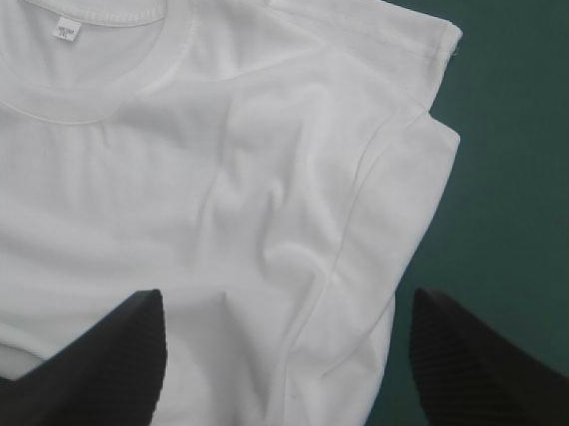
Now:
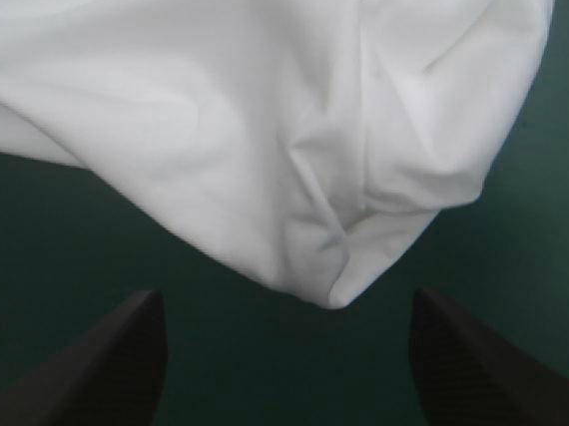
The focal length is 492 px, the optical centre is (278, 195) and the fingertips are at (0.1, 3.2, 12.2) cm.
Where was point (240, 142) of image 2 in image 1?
[205, 401]
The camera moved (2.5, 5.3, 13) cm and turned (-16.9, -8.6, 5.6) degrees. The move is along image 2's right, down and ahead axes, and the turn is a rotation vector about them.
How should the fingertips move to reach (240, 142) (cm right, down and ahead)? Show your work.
Match in image 1: (205, 401)
Lens distortion: small
Corrected for the turn = (205, 401) rotated by (16.9, 8.6, -5.6) degrees = (294, 246)
Shift in y = 246 - 142 = 104 px
Pixels from centre = 246 - 195 = 51 px
Depth = (focal length × move down - pixels from centre × move ahead) / shift = (492 × 5.3 - 51 × 13) / 104 = (2607.6 - 663) / 104 = 1944.6 / 104 = 18.7 cm
Right of the camera = (x - centre x) × depth / focal length = (240 - 278) × 18.7 / 492 = -1.4 cm
Down from the camera = (y - centre y) × depth / focal length = (142 - 195) × 18.7 / 492 = -2.0 cm
From the fingertips = (right, down, depth) - fingertips = (-1.4, -2.0, 18.7) - (0.1, 3.2, 12.2) = (-1.5, -5.2, 6.5) cm
Would the fingertips close on that exact spot? no
